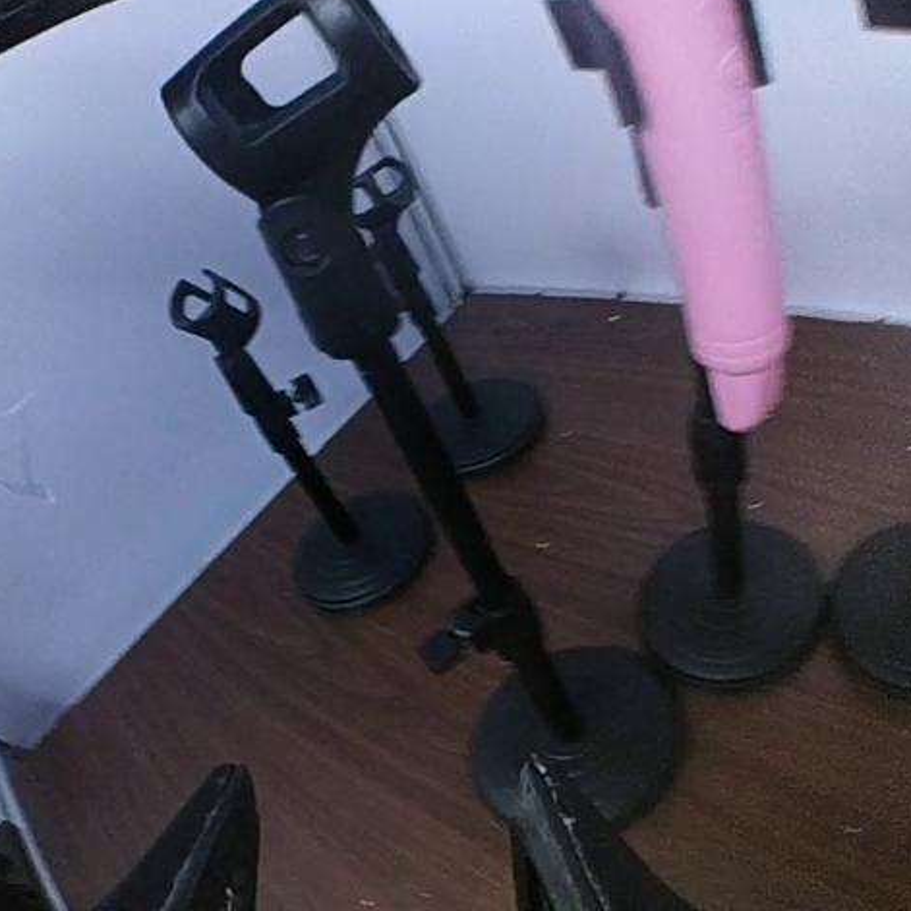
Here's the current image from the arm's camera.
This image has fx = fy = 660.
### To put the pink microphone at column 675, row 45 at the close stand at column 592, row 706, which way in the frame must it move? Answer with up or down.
Down.

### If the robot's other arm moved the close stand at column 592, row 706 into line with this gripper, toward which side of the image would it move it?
Left.

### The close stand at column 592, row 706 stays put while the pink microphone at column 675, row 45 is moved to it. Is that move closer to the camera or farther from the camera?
Farther.

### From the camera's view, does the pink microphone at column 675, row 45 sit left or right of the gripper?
Right.

